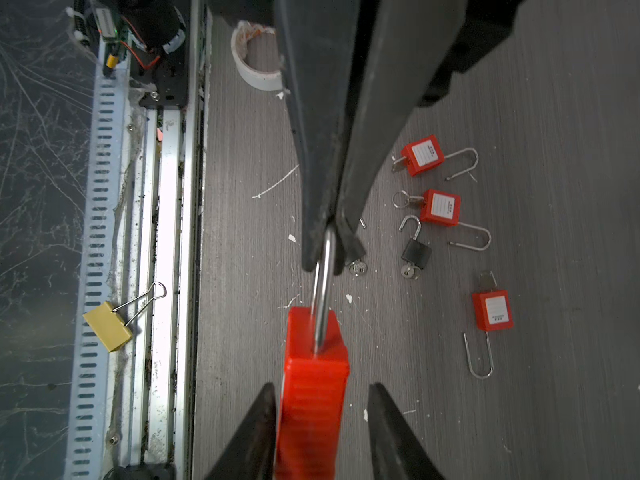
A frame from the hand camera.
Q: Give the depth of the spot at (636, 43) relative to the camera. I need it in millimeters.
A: 433 mm
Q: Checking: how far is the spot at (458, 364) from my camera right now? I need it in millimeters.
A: 352 mm
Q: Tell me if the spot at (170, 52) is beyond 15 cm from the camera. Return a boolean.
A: true
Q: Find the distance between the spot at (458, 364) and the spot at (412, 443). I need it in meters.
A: 0.346 m
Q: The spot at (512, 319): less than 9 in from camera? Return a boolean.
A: false
